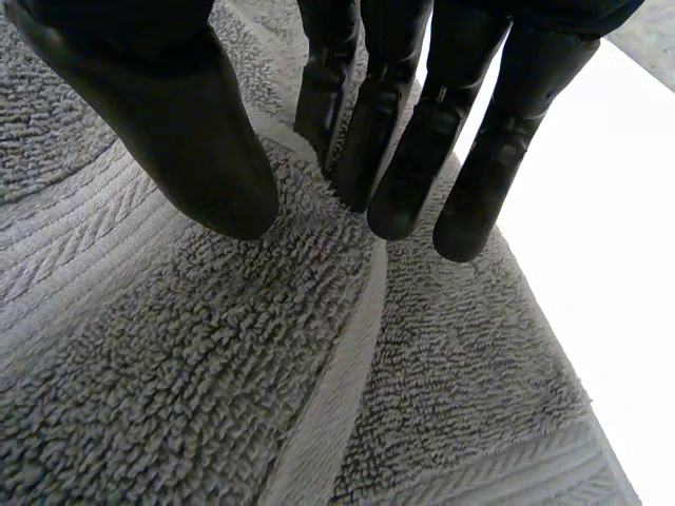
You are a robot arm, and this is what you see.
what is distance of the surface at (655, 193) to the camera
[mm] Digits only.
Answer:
321
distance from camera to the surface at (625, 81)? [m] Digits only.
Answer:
0.426
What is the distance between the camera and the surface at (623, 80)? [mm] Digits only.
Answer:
423
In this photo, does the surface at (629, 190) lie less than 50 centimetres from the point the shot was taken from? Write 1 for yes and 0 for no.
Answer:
1
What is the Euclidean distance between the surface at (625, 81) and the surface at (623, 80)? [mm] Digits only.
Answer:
5
